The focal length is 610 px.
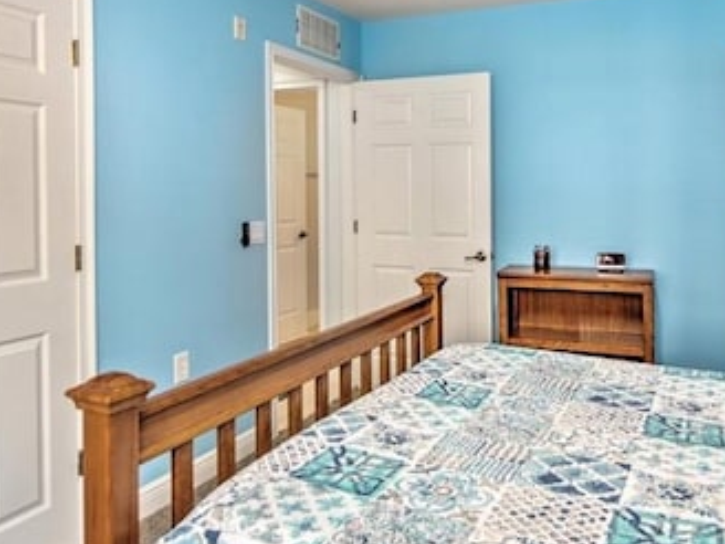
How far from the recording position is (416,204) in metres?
3.66

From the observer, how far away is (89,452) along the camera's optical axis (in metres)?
1.18

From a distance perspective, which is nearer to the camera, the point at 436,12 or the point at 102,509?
the point at 102,509

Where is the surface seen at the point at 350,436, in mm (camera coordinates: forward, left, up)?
(1543, 18, -386)

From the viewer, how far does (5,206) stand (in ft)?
6.71

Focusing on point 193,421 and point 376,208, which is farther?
point 376,208

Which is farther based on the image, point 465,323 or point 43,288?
point 465,323

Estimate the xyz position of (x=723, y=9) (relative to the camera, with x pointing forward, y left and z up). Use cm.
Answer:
(289, -192, 139)

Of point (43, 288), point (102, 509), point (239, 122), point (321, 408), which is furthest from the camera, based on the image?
point (239, 122)

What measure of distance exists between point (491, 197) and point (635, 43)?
3.88 feet

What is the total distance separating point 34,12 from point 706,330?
333 centimetres

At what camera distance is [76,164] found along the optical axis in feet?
7.30

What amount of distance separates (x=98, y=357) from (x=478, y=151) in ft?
7.12

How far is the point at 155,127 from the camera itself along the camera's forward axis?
2.49 meters

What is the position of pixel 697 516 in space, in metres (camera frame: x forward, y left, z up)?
(1.10, -0.61, -0.44)

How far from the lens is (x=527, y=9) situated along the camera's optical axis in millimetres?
3357

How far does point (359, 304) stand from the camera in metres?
3.92

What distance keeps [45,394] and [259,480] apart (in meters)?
1.22

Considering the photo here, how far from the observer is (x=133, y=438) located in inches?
47.7

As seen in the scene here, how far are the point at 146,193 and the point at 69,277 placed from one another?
428mm

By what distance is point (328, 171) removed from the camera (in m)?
3.89

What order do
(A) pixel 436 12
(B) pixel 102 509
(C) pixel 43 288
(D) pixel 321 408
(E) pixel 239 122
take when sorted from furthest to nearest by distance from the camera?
(A) pixel 436 12
(E) pixel 239 122
(C) pixel 43 288
(D) pixel 321 408
(B) pixel 102 509

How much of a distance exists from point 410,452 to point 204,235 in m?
1.65
